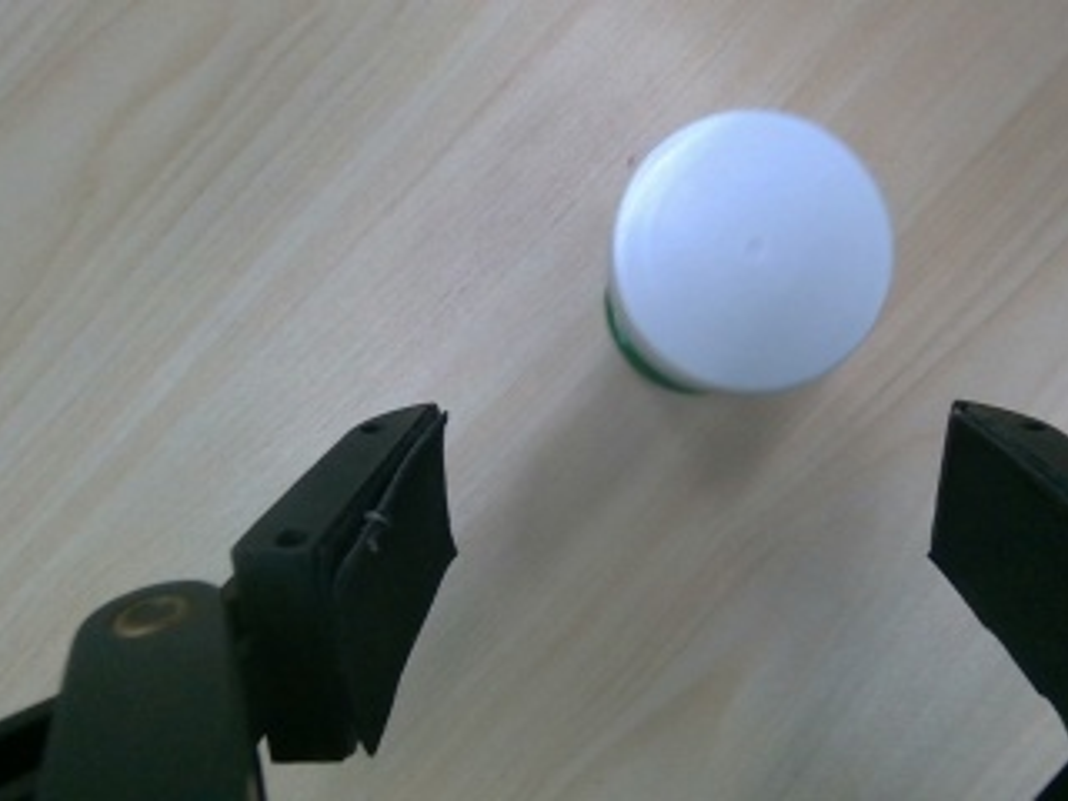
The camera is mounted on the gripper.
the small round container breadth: 3.4 cm
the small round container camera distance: 8.7 cm
